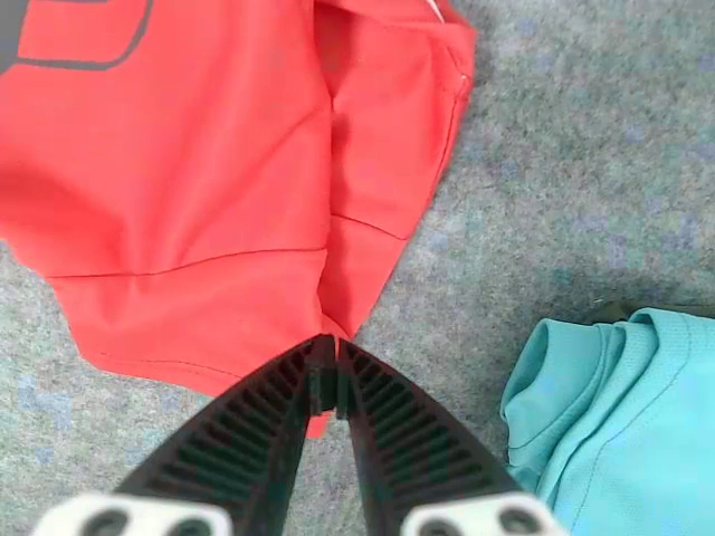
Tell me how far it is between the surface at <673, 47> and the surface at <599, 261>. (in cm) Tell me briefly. approx 8.0 centimeters
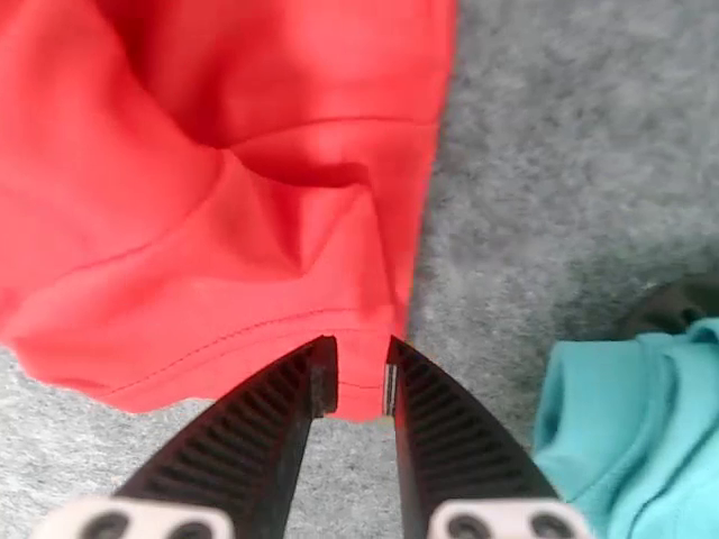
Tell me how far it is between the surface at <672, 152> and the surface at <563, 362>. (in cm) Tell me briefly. approx 5.7 centimeters
